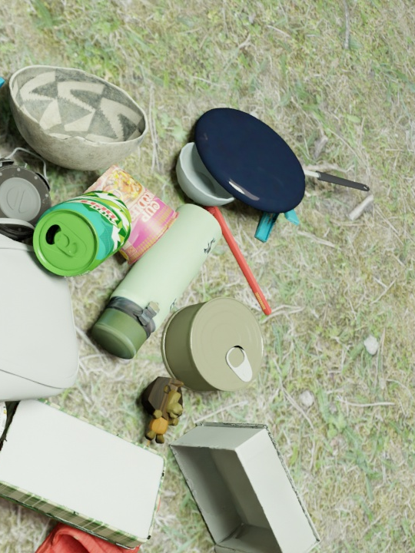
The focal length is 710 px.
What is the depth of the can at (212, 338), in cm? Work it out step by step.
Opposite edges: (161, 344), (263, 344)
Real size across the line of sight ~ 14.2 cm
Size in pixels = 263 - 161 = 102 px
Depth = focal length * real size / size in pixels = 710 * 14.2 / 102 = 98.8 cm
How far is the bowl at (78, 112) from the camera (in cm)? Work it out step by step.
Opposite edges: (8, 80), (141, 142)
Real size across the line of sight ~ 18.4 cm
Size in pixels = sqrt((141 - 8)**2 + (142 - 80)**2) = 147 px
Depth = focal length * real size / size in pixels = 710 * 18.4 / 147 = 88.9 cm
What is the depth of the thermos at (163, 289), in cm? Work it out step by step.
Opposite edges: (206, 210), (106, 351)
Real size across the line of sight ~ 23.0 cm
Size in pixels = sqrt((206 - 106)**2 + (351 - 210)**2) = 173 px
Depth = focal length * real size / size in pixels = 710 * 23.0 / 173 = 94.4 cm
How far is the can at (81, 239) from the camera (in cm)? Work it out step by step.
Opposite edges: (32, 234), (130, 233)
Real size across the line of sight ~ 11.3 cm
Size in pixels = sqrt((130 - 32)**2 + (234 - 233)**2) = 98 px
Depth = focal length * real size / size in pixels = 710 * 11.3 / 98 = 81.9 cm
